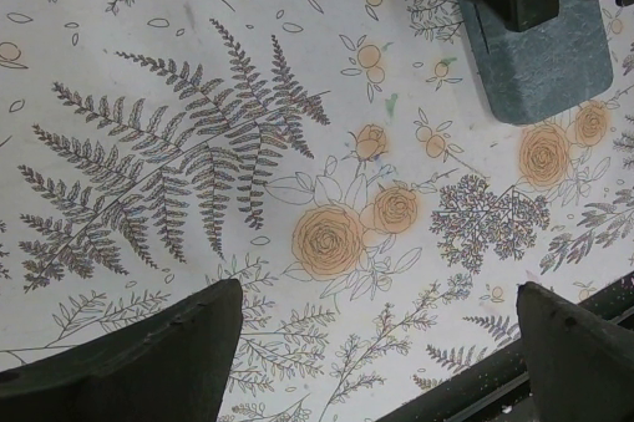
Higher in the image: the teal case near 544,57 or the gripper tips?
The teal case near 544,57
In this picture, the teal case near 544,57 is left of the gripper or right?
Right
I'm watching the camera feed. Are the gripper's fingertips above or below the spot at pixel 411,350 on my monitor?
Above
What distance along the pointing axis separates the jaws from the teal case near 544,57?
149 mm
